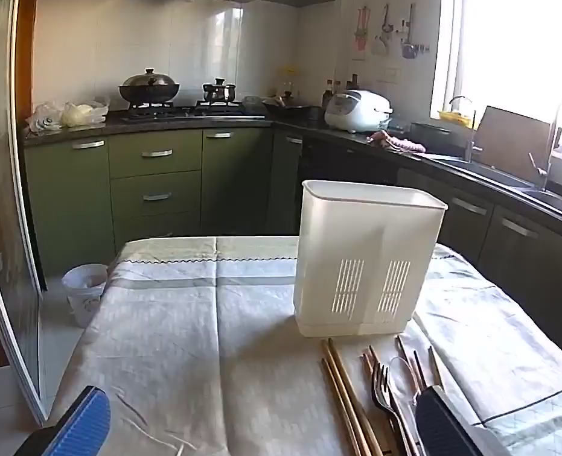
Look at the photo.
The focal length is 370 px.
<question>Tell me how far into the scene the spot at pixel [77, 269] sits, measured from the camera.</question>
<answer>In this image, the depth of the spot at pixel [77, 269] is roughly 147.7 cm.</answer>
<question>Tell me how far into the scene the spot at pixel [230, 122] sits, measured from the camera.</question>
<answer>In this image, the depth of the spot at pixel [230, 122] is roughly 184.4 cm.</answer>
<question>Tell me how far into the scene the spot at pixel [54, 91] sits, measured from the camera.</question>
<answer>In this image, the depth of the spot at pixel [54, 91] is roughly 174.2 cm.</answer>
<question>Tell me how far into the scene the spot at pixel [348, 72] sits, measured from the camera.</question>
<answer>In this image, the depth of the spot at pixel [348, 72] is roughly 212.5 cm.</answer>
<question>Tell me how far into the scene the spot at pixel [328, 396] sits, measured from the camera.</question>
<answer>In this image, the depth of the spot at pixel [328, 396] is roughly 30.9 cm.</answer>
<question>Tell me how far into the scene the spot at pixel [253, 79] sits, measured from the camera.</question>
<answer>In this image, the depth of the spot at pixel [253, 79] is roughly 237.9 cm.</answer>
